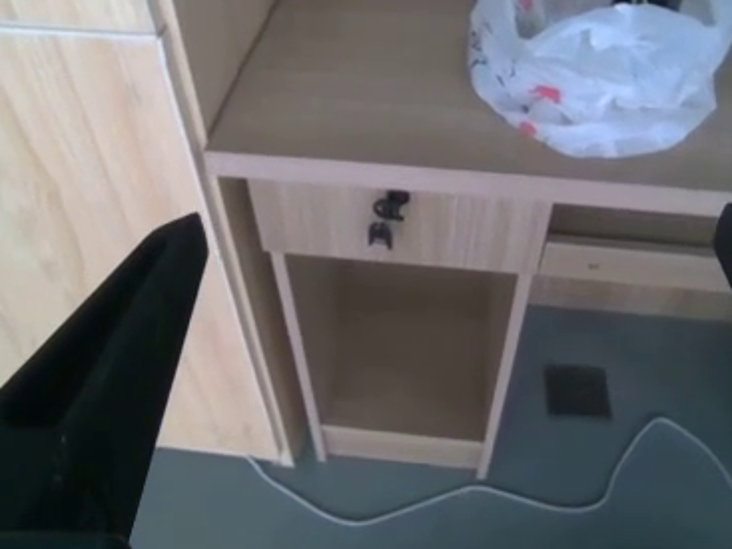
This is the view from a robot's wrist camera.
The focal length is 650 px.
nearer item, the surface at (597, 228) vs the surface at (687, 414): surface at (597, 228)
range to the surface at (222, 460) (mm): 1028
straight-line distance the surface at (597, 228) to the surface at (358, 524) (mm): 591
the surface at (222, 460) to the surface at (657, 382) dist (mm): 715
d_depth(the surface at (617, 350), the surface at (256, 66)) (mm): 492
